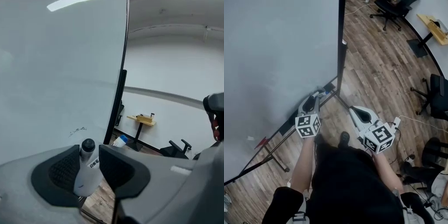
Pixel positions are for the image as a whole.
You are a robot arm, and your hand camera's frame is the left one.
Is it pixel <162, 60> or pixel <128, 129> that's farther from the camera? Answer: Pixel <128, 129>.
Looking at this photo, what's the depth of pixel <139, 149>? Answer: About 2.14 m.
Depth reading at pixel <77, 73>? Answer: About 0.12 m.
